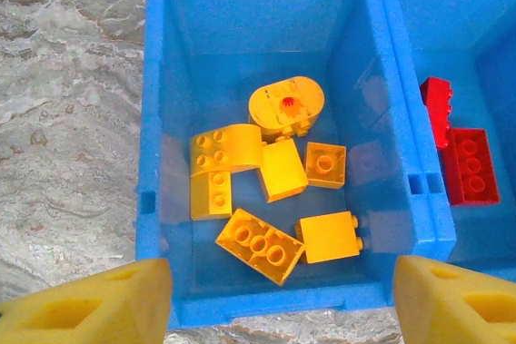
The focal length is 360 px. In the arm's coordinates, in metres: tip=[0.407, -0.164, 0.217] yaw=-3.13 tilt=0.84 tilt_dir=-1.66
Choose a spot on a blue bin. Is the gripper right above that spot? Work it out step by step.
Blue bin: at (242, 19)
Where the gripper would land: (255, 283)
Gap right in the image: about -0.018 m
Gap up in the image: about 0.201 m
Image right, in the arm's axes = (cos(yaw), sin(yaw)) = (cos(-3.13), sin(-3.13)) = (-1.000, -0.012)
Image up, in the arm's axes = (-sin(yaw), cos(yaw)) = (0.012, -1.000)
Move = gap right * image right + gap up * image up = -0.018 * (-1.000, -0.012) + 0.201 * (0.012, -1.000) = (0.020, -0.201) m
Goal = tip + move = (0.407, -0.164) + (0.020, -0.201) = (0.427, -0.365) m
Distance to move = sqrt(0.020^2 + (-0.201)^2) = 0.202 m
Lined up (within 0.02 m)? 0.202 >= 0.02, so no
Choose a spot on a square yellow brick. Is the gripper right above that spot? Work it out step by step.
Square yellow brick: at (324, 158)
Where the gripper would land: (255, 283)
Gap right in the image: about 0.054 m
Gap up in the image: about 0.095 m
Image right, in the arm's axes = (cos(yaw), sin(yaw)) = (cos(-3.13), sin(-3.13)) = (-1.000, -0.012)
Image up, in the arm's axes = (-sin(yaw), cos(yaw)) = (0.012, -1.000)
Move = gap right * image right + gap up * image up = 0.054 * (-1.000, -0.012) + 0.095 * (0.012, -1.000) = (-0.053, -0.096) m
Goal = tip + move = (0.407, -0.164) + (-0.053, -0.096) = (0.354, -0.260) m
Distance to move = sqrt((-0.053)^2 + (-0.096)^2) = 0.110 m
Lined up (within 0.02 m)? 0.110 >= 0.02, so no
